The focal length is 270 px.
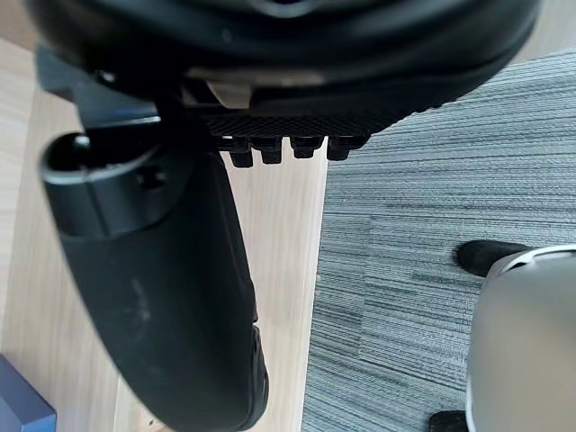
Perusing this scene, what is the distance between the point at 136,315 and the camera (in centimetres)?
5.1

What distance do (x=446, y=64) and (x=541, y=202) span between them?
0.564 m

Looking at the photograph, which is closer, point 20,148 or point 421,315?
point 20,148

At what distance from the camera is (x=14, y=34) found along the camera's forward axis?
381 millimetres

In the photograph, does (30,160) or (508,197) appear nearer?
(30,160)

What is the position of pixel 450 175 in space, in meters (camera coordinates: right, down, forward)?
(0.308, -0.084, 0.535)

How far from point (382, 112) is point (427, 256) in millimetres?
539

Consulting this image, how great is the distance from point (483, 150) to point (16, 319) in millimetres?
780

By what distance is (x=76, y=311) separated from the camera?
268mm

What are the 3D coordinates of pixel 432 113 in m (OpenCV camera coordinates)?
(0.286, -0.216, 0.561)

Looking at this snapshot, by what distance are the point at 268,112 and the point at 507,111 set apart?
616 millimetres

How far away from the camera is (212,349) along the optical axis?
0.198ft

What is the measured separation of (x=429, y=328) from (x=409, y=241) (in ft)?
0.556

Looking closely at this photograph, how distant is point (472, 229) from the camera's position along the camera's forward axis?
1.670 ft

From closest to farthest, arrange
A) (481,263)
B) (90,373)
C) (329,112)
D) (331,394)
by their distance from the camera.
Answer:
(329,112) < (90,373) < (481,263) < (331,394)

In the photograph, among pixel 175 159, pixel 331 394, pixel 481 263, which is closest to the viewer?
pixel 175 159

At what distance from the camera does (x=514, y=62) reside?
502mm

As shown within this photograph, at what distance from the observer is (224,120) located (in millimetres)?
68

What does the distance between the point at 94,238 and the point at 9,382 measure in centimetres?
47.2

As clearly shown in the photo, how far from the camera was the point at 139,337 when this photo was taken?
53 millimetres

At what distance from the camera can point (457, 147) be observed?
0.534 m

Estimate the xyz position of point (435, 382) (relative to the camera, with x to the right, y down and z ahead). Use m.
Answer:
(0.268, 0.311, 0.513)
